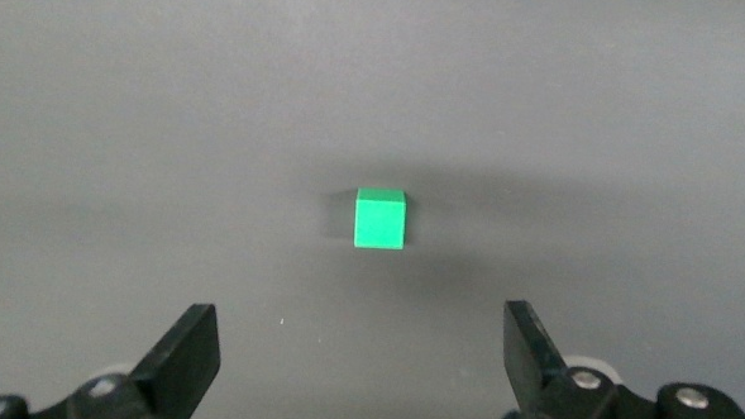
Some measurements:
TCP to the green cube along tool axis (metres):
0.19
